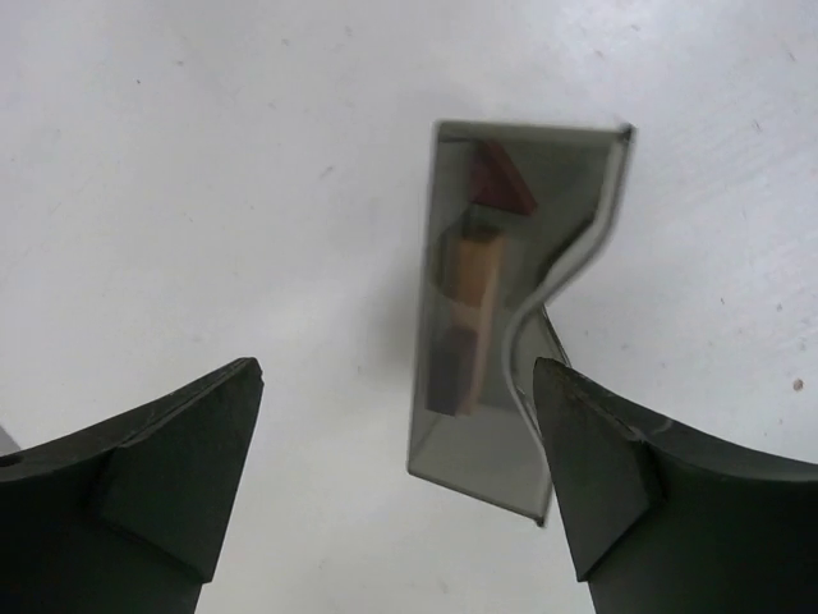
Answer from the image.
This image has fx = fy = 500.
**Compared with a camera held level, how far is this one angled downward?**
63°

